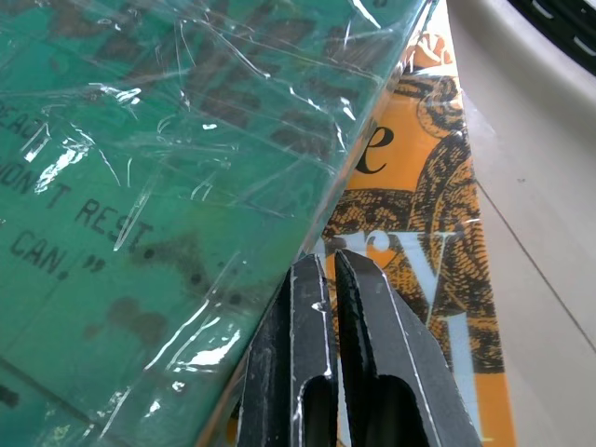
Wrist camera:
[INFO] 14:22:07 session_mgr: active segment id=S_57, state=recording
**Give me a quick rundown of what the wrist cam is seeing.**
A green item with dark printed text and shiny clear plastic wrap fills the left side, overlapping an orange item with a dark ornate pattern and pale blue lettering. Dark gripper jaws come up from the bottom centre. A pale surface runs down the right, with part of a white curved object with dark slots in the top right corner.

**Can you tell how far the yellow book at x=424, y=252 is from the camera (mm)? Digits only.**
118

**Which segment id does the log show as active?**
The active segment id is S_57.

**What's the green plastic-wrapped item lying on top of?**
The orange patterned book-like item.

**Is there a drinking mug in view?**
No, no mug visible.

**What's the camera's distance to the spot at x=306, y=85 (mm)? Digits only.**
108

